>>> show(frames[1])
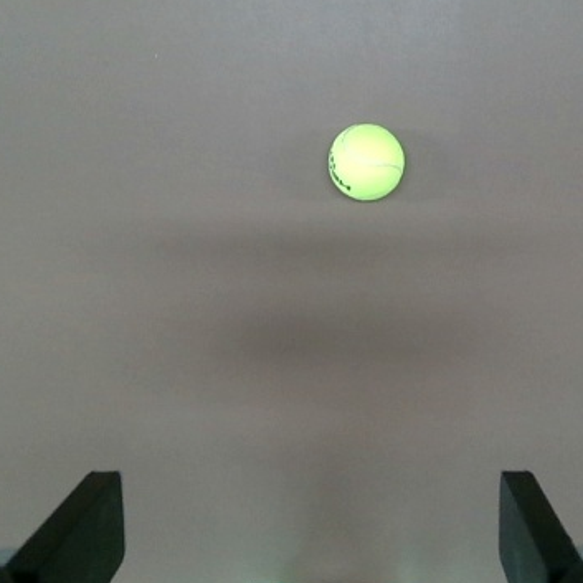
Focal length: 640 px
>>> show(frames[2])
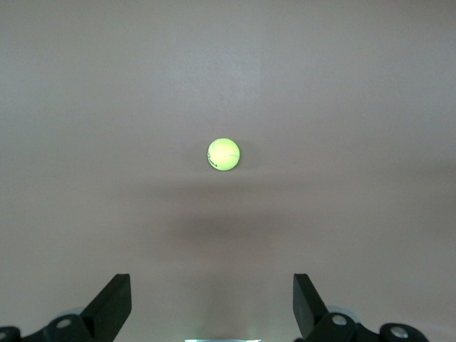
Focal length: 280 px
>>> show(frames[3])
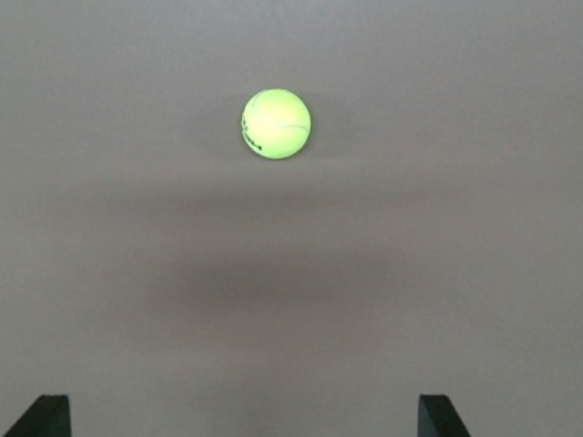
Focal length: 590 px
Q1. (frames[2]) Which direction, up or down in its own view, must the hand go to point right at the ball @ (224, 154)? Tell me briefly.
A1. Looks like up.

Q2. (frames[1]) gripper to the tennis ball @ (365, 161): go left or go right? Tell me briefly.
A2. Right, as far as I can tell.

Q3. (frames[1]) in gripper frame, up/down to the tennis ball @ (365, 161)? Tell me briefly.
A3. Move 3.7 inches up.

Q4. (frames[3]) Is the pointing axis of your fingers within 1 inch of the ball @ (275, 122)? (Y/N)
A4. N.

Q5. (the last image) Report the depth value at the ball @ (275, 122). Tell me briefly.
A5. 21.0 inches from the camera.

